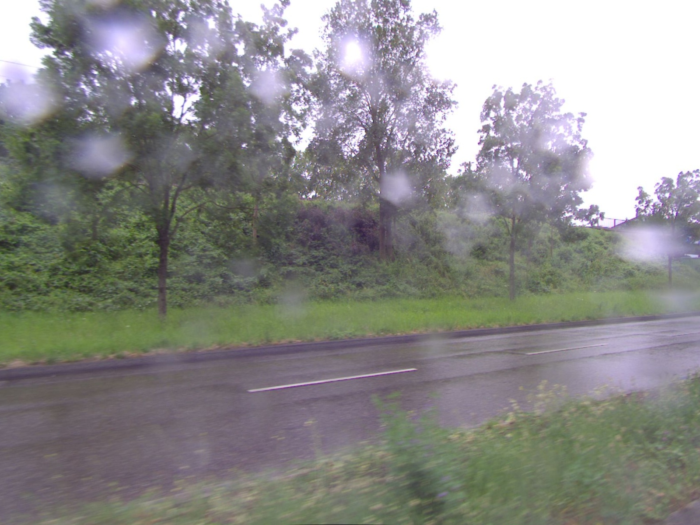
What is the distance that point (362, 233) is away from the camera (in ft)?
84.5

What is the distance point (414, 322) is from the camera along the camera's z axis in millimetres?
12207

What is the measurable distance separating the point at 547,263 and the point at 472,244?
5315mm

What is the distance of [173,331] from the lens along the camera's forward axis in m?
9.62

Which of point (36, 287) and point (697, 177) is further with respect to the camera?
point (697, 177)

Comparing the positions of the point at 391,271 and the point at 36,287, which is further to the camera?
the point at 391,271

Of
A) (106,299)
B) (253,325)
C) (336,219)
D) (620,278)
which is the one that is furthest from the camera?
(620,278)

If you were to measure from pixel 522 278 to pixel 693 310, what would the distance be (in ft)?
24.2

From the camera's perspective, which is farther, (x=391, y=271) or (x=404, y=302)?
(x=391, y=271)

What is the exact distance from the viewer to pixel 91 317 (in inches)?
470

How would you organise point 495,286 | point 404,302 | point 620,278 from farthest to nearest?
point 620,278 > point 495,286 > point 404,302

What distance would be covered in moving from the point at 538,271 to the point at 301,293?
16.9 metres

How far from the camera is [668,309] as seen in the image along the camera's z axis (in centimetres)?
1857

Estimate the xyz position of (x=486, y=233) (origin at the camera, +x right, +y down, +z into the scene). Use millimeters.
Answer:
(9320, -1875, 29538)

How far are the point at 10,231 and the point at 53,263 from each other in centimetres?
286

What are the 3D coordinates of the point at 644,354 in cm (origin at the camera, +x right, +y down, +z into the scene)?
(576, 173, 852)

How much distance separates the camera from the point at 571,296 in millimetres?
21201

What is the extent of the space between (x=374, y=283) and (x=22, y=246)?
1391cm

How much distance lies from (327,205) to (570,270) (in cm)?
1696

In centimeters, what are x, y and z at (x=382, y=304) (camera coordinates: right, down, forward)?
(117, 149, 1590)

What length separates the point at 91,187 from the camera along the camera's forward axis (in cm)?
1055

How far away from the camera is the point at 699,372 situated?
5948mm

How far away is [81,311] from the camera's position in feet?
42.2
